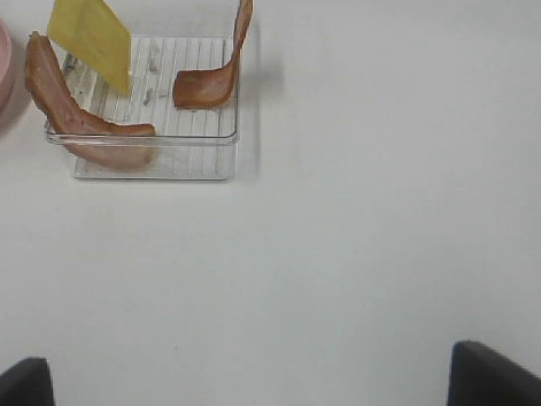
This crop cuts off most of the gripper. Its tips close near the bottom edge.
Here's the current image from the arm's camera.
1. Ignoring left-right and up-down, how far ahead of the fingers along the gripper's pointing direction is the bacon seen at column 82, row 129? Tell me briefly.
Approx. 30.6 cm.
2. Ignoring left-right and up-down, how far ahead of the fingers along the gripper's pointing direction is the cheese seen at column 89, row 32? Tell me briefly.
Approx. 38.3 cm.
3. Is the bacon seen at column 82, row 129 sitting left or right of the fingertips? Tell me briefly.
Should be left.
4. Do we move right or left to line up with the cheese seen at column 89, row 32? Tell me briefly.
Left.
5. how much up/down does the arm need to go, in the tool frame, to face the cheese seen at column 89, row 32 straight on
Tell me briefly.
Estimate: 6.1 cm up.
